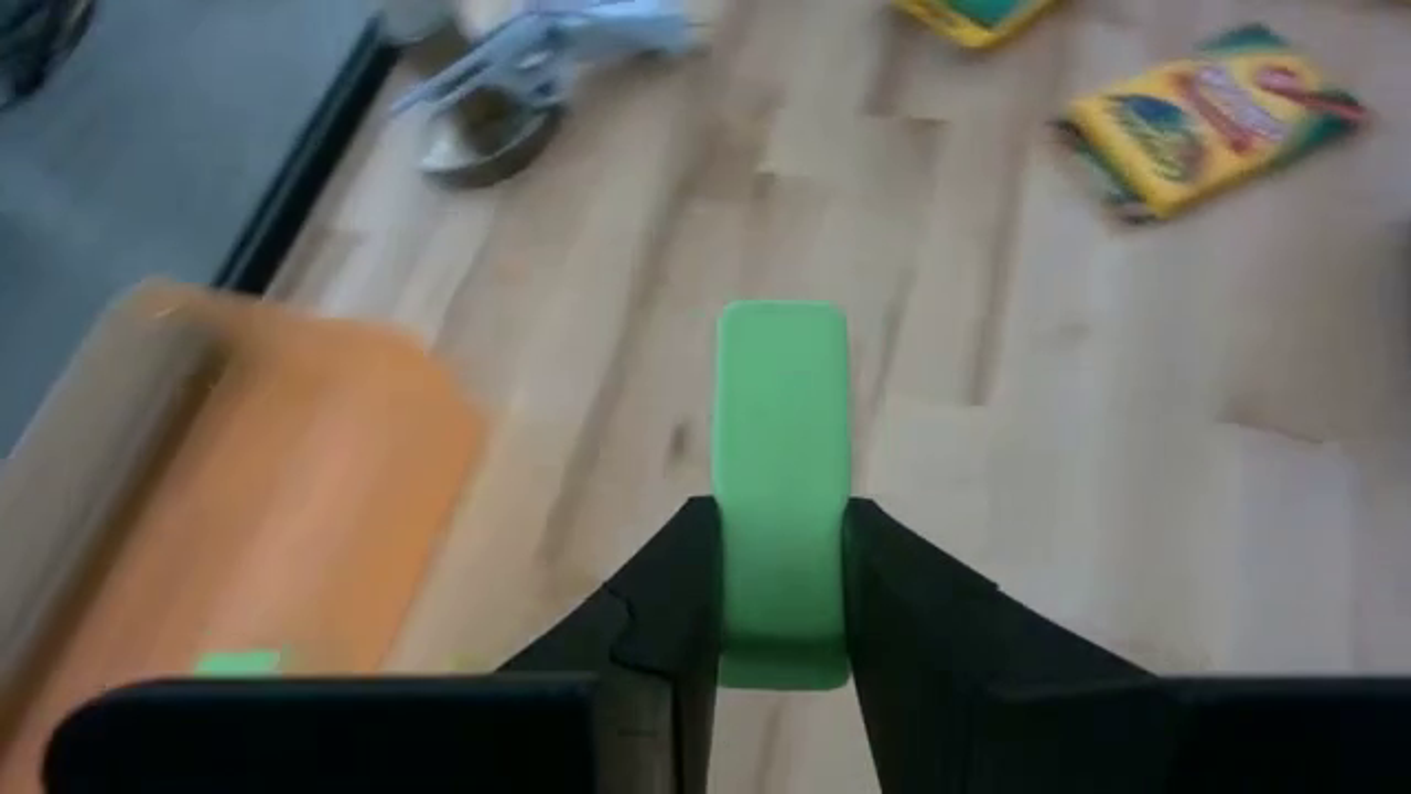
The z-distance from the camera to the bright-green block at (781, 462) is 4 in.
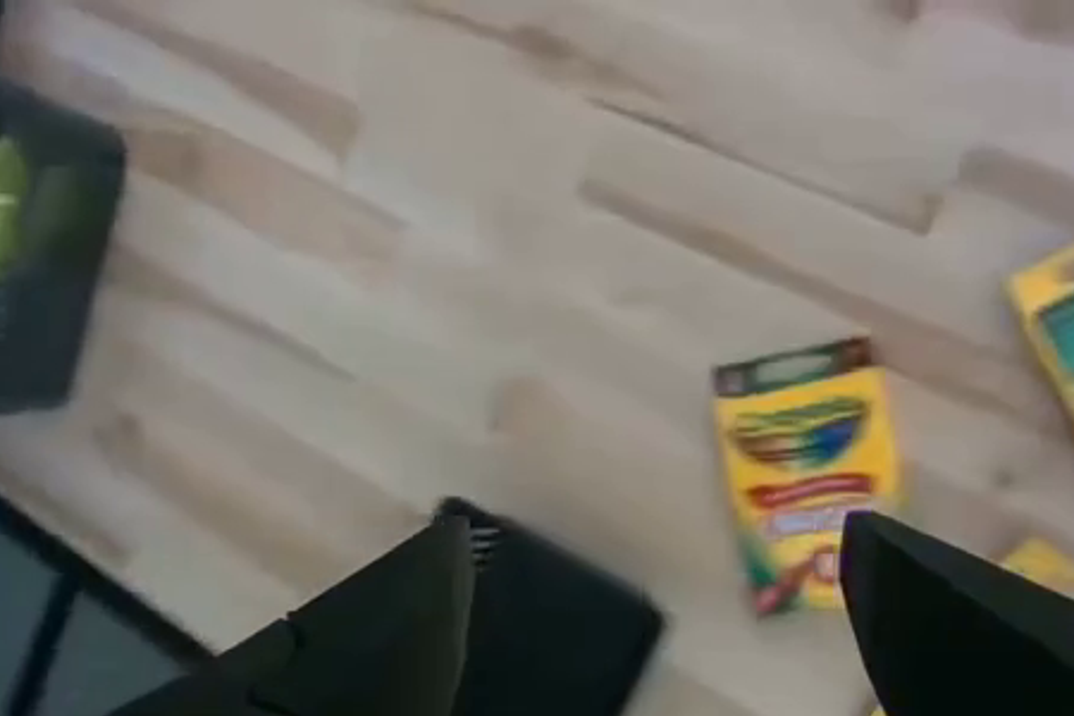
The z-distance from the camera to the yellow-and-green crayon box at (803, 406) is 13 in.
